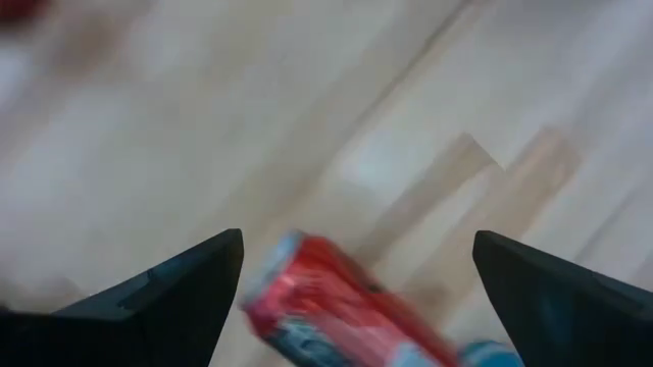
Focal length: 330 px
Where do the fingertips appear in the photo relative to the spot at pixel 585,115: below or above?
In the photo, the fingertips are below the spot at pixel 585,115.

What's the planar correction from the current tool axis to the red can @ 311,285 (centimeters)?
To line the gripper up with the red can @ 311,285 in its own frame, it should move 1.9 cm left and 4.8 cm down.

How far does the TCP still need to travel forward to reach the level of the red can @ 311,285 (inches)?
Measured along the approach axis, the fingertips are short of the red can @ 311,285 by 1.6 in.

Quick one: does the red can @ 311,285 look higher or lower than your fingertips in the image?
The red can @ 311,285 is lower in the image.

